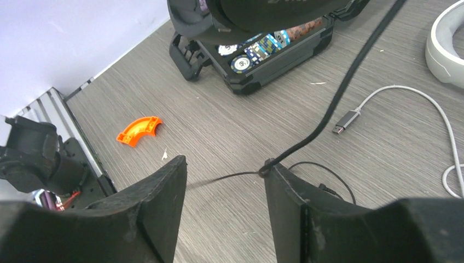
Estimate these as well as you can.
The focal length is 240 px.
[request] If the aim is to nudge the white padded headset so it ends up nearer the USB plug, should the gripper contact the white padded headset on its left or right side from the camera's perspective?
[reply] right
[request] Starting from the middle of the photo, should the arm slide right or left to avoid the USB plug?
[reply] left
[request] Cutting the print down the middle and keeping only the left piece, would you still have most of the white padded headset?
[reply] no
